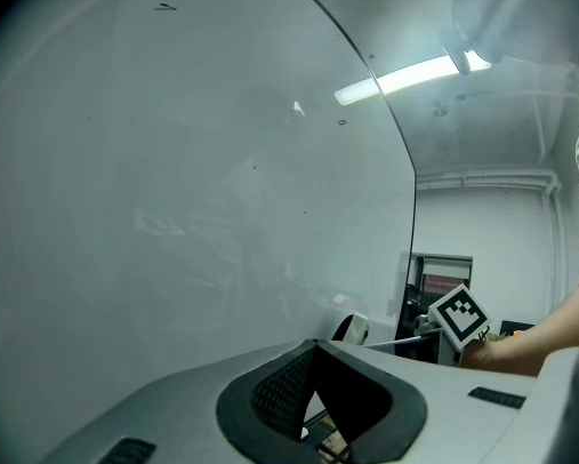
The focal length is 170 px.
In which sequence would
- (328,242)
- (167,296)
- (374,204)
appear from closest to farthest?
(167,296), (328,242), (374,204)

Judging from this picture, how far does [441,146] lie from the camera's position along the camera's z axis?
174.7 centimetres

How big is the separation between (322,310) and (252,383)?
0.20 m

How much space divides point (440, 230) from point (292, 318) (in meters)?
2.73

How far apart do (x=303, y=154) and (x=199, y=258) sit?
0.555ft

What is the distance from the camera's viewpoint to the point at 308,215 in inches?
8.67

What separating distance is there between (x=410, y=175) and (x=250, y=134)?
2.468 ft

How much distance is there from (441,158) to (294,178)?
109.33 inches

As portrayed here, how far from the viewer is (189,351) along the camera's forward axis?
4.79 inches

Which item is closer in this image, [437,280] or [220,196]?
[220,196]

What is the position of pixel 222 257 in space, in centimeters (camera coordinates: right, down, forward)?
(-6.0, 2.2, 14.9)

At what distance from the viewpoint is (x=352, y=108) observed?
301mm

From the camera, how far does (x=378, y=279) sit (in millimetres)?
386

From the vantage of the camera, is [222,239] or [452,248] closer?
[222,239]

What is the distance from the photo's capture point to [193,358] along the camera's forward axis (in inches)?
4.84

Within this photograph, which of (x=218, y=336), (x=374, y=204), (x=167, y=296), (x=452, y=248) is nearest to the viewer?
(x=167, y=296)

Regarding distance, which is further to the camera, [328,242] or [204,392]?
[328,242]

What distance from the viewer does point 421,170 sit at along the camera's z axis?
79.64 inches

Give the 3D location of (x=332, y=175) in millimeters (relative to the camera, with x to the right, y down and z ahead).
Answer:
(64, -88, 254)

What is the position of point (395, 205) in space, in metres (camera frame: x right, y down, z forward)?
(0.322, -0.090, 0.471)

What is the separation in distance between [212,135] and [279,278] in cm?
15.6

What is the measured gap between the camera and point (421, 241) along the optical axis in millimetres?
2093

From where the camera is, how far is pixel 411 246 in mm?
646
